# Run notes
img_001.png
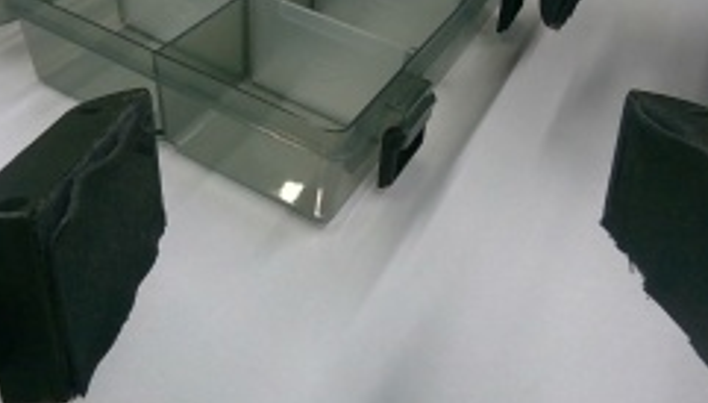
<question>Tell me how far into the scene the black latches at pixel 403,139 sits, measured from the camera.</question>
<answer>Approximately 19.5 cm.</answer>
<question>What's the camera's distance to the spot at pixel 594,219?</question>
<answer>Approximately 21.8 cm.</answer>
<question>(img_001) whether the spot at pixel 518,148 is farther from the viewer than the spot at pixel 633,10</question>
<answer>No.</answer>
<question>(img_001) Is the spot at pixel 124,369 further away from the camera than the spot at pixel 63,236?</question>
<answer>Yes.</answer>
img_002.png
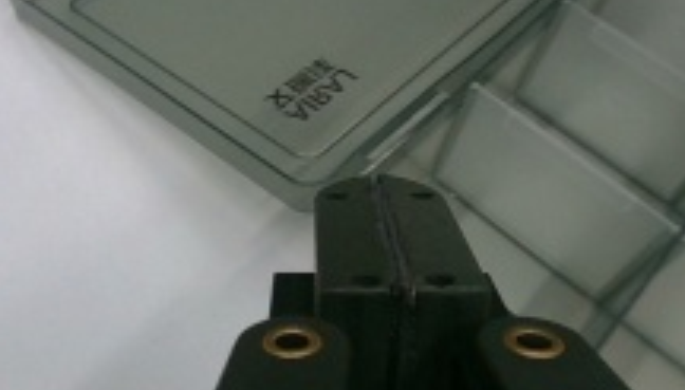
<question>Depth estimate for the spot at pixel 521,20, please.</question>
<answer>Approximately 19.7 cm.</answer>
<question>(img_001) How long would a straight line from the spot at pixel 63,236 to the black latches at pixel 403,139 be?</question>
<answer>Approximately 13.4 cm.</answer>
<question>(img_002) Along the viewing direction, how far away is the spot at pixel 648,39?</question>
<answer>Approximately 24.5 cm.</answer>
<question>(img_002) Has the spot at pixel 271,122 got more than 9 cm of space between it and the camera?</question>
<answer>Yes.</answer>
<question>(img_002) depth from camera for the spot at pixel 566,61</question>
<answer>Approximately 21.6 cm.</answer>
